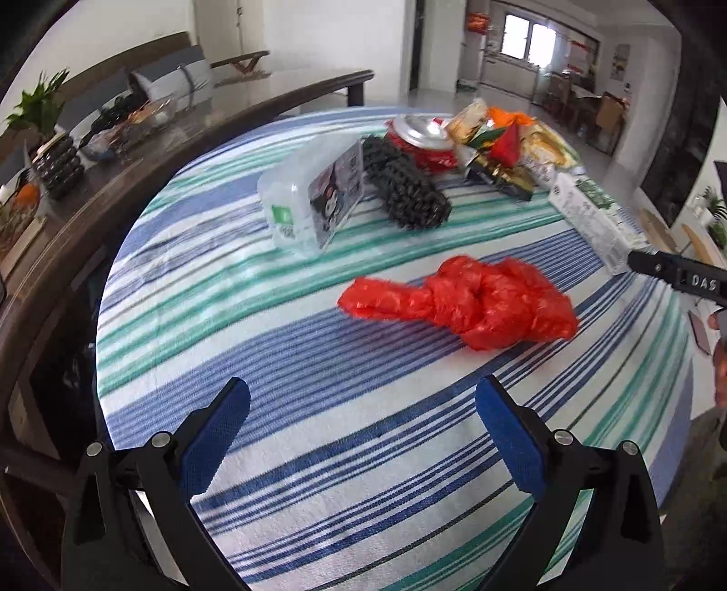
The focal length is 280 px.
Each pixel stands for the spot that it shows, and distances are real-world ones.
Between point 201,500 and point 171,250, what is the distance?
0.657 ft

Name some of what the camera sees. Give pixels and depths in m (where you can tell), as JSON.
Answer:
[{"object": "green plant", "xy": [38, 102]}, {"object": "knotted red bag", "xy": [463, 302], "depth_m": 0.135}, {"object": "dark wooden bench", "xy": [191, 136], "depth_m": 0.325}]

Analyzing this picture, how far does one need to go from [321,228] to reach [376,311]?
0.232 feet

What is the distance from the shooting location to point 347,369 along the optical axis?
0.476 feet

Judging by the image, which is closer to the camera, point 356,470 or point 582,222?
point 356,470

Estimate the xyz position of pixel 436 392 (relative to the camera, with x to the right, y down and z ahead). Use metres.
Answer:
(0.038, 0.045, 0.137)

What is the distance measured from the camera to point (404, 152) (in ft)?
0.745

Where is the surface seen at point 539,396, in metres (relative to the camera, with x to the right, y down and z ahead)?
(0.102, 0.053, 0.133)

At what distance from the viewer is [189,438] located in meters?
0.064

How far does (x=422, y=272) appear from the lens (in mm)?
188

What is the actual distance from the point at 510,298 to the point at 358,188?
0.456 ft

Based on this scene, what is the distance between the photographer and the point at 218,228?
0.712 ft

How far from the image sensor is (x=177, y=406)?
0.126 metres

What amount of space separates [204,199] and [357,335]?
22.8 cm

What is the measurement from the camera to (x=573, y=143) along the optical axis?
207.6 centimetres

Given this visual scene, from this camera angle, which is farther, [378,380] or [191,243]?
[191,243]

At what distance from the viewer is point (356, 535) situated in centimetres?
9.4

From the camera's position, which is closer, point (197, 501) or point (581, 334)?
point (197, 501)
